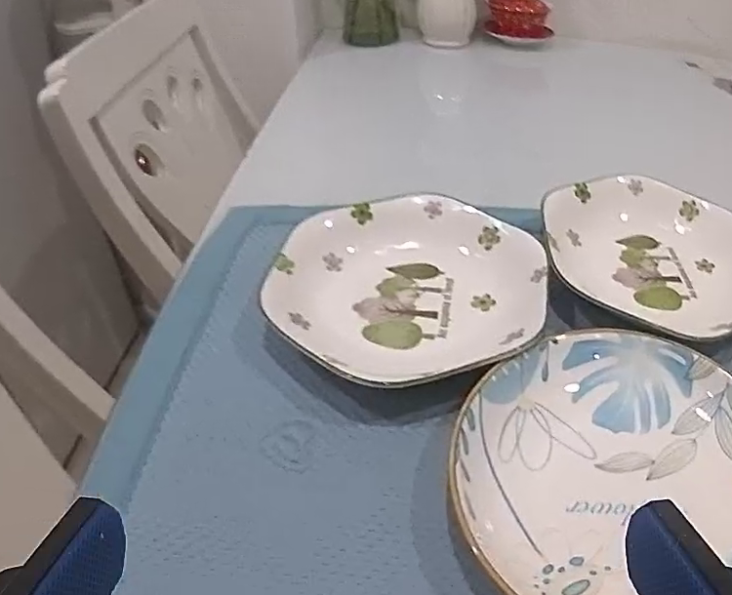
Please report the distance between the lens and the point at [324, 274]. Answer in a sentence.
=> The point at [324, 274] sits about 40.7 cm away.
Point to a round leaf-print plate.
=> [623, 481]
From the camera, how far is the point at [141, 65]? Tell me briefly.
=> Around 54.6 cm.
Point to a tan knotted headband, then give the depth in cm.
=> I'd need a view that shows the tan knotted headband, and this one doesn't.
